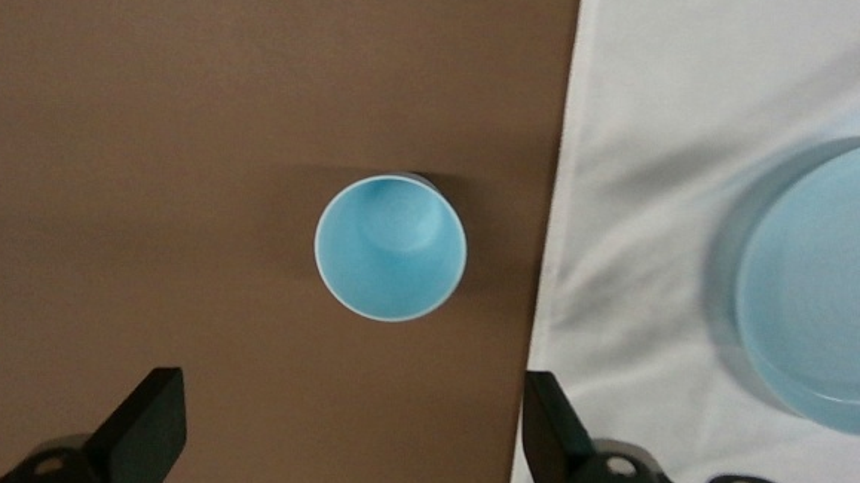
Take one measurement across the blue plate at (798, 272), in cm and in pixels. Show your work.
Actual size ≈ 14.9 cm
Opposite edges: (797, 180), (797, 412)
Size in pixels = 412 − 180 = 232 px
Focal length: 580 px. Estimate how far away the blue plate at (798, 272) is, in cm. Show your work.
Distance from the camera = focal length × actual size ÷ size in pixels = 580 × 14.9 ÷ 232 = 37.2 cm
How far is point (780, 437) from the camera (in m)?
0.374
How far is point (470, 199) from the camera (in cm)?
36.6
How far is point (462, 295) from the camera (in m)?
0.377
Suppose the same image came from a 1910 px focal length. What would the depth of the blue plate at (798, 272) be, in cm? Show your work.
Distance from the camera = focal length × actual size ÷ size in pixels = 1910 × 14.9 ÷ 232 = 122.7 cm
